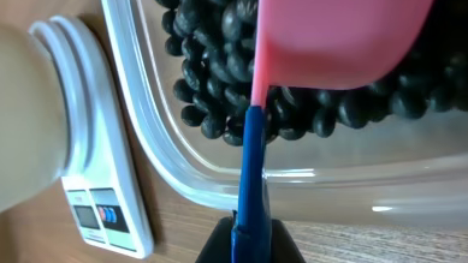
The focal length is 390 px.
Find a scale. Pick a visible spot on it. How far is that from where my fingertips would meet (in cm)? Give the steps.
Where the fingertips would meet: at (252, 236), depth ≈ 9.5 cm
Scale: at (101, 186), depth ≈ 32.5 cm
Ahead = object depth - fingertip depth = 32.5 - 9.5 = 23.0 cm
Right of the fingertips ≈ -12.7 cm
Down from the fingertips ≈ 4.3 cm
Total distance = √(ahead² + right² + down²) = √(23.0² + (-12.7)² + 4.3²) = 26.6 cm
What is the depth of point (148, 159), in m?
0.302
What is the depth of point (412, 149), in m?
0.141
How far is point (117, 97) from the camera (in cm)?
31.9
